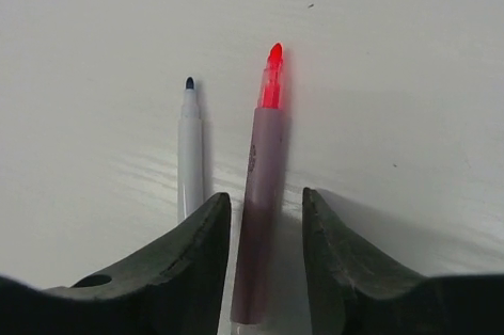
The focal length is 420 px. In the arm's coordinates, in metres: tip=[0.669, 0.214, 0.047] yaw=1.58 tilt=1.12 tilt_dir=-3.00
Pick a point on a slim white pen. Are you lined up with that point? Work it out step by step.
Slim white pen: at (189, 169)
Spot straight below the gripper: (265, 200)
Gap right in the picture ≈ -0.031 m
Gap up in the picture ≈ 0.013 m
Picture right, in the arm's axes = (cos(yaw), sin(yaw)) = (cos(1.58), sin(1.58)) = (-0.009, 1.000)
Picture up, in the arm's axes = (-sin(yaw), cos(yaw)) = (-1.000, -0.009)
Move = gap right × picture right + gap up × picture up = -0.031 × (-0.009, 1.000) + 0.013 × (-1.000, -0.009) = (-0.013, -0.031) m
Goal = tip + move = (0.669, 0.214) + (-0.013, -0.031) = (0.656, 0.183) m
Length of the move = √((-0.013)² + (-0.031)²) = 0.034 m
Lined up (within 0.02 m)? 0.034 ≥ 0.02, so no
